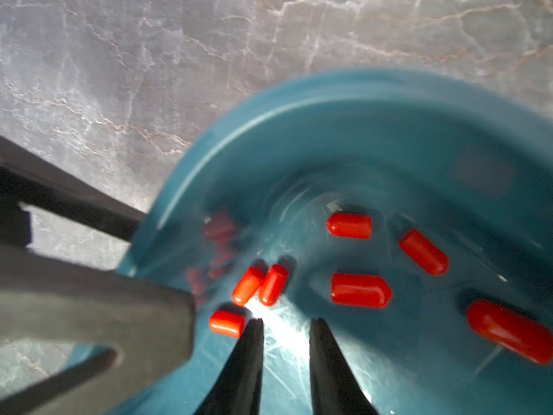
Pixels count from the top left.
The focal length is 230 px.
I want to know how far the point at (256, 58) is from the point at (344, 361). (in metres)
0.124 meters.
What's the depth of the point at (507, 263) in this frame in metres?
0.083 meters.
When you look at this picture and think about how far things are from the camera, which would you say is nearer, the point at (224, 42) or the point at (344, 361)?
The point at (344, 361).
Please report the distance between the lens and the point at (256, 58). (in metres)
0.115 meters.
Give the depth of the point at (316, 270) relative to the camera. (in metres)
0.107 meters.
